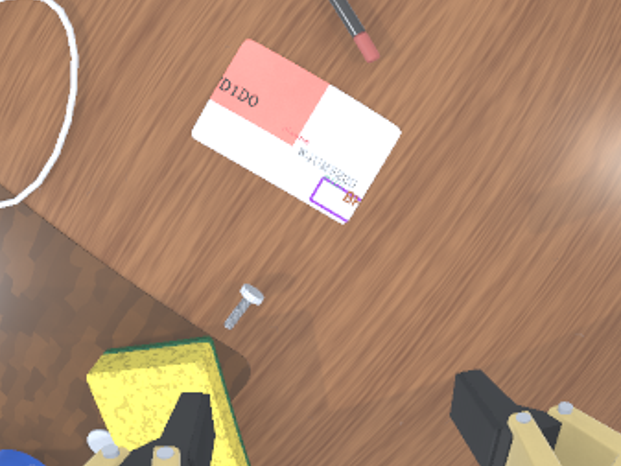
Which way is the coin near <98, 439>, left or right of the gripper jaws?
left

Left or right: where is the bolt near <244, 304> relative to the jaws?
left

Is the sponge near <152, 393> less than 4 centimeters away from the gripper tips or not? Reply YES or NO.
NO

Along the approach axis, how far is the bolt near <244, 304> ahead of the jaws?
8.0 centimeters

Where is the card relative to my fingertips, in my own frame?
0.9 centimeters to the left, 8.9 centimeters up, 8.6 centimeters forward

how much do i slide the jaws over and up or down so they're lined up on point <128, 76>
9.0 centimeters to the left, 11.7 centimeters up

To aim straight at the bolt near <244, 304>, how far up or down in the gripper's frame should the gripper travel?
0.6 centimeters up

